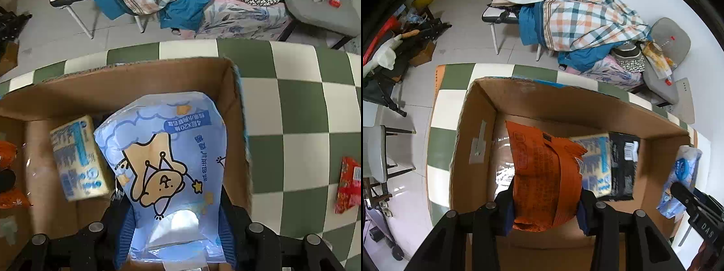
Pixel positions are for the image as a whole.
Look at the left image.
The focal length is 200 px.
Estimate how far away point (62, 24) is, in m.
1.09
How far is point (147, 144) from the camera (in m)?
0.10
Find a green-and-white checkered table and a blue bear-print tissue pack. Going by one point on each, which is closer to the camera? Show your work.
Green-and-white checkered table: pixel (300, 100), depth ≈ 22.7 cm
Blue bear-print tissue pack: pixel (167, 171), depth ≈ 9.4 cm
Comparison: 9.4 < 22.7
Closer: blue bear-print tissue pack
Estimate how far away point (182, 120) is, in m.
0.09
